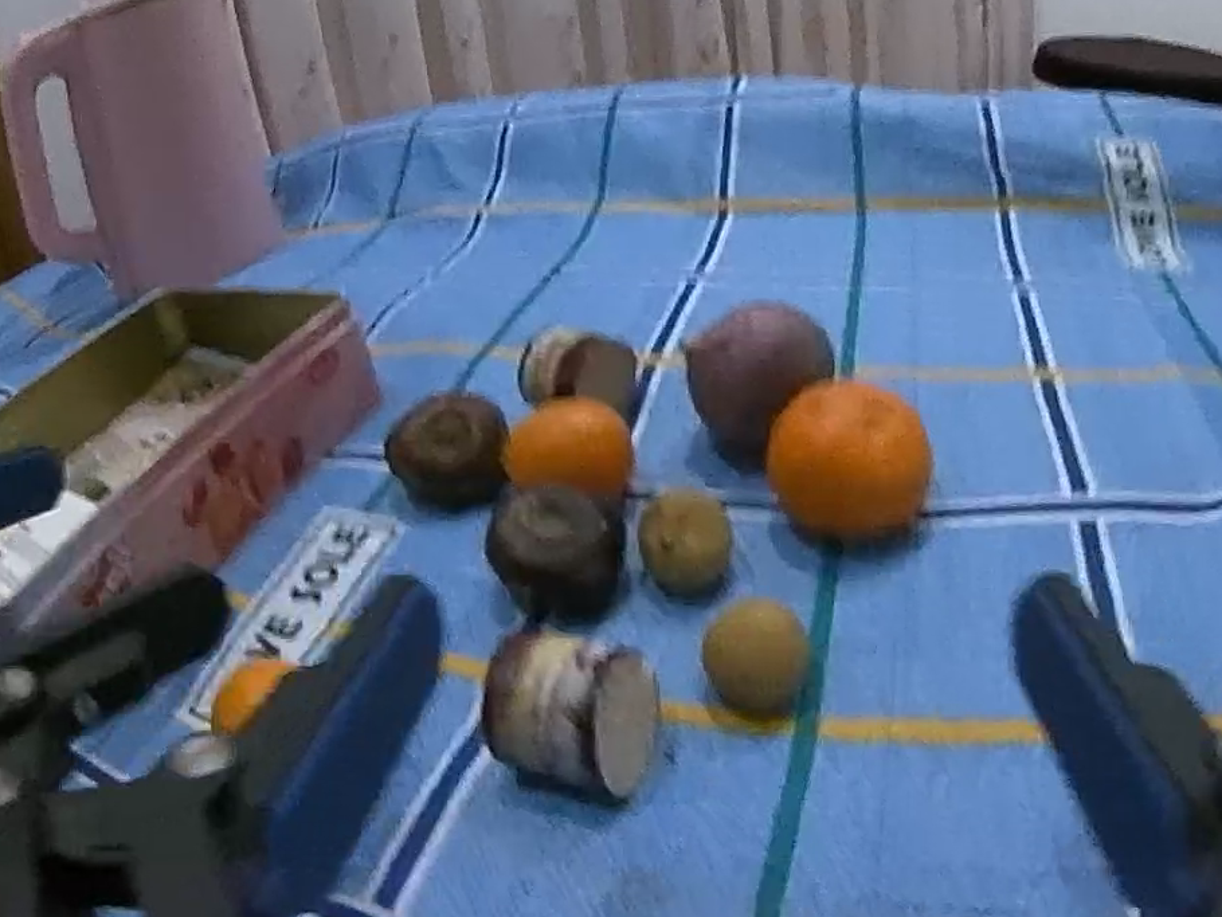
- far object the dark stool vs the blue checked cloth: The dark stool.
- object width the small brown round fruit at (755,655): 2.5 centimetres.
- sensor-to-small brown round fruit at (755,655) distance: 17.8 centimetres.
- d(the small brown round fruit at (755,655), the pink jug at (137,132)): 51.3 centimetres.
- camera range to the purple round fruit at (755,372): 24.8 centimetres.
